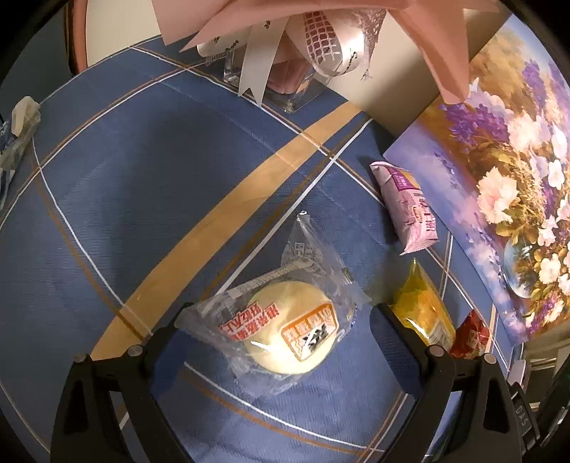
[request] Tell me: the point at 270,361 or the point at 435,197, which is nearer the camera?
[reply] point at 270,361
[request] Depth estimate for the point at 164,111, please. Give it in cm. A rough figure will do. Digits only.
[reply] 17
[request] What distance is the point at 403,349 from the camera at? Give it in cm. A rough figure will do. Digits only.
[reply] 7
[request] What is the distance between the camera and the point at 350,376? Give it in cm. A rough figure will do. Digits only.
[reply] 15
[request] I'd like the distance from the camera to the point at 287,412. Give it in cm. A rough figure will do. Digits only.
[reply] 12
[request] What's the camera depth reading for the point at 113,162? Give it in cm. A rough figure will do. Digits only.
[reply] 14
